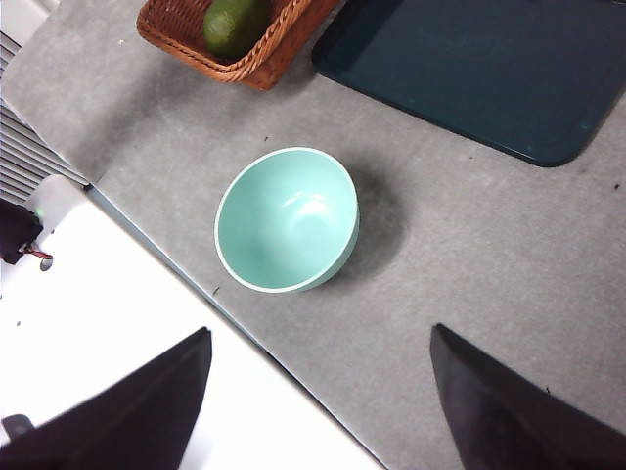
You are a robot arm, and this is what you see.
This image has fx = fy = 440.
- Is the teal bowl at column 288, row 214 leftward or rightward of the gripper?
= left
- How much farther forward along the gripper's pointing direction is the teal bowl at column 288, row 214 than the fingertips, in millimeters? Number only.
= 269
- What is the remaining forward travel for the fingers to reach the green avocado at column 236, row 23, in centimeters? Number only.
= 38.1
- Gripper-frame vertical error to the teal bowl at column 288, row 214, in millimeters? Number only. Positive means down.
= 55
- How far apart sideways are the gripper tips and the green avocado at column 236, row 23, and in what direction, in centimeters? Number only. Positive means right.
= -8.4
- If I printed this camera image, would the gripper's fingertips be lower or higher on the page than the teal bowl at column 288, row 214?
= lower
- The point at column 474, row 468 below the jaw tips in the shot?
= yes
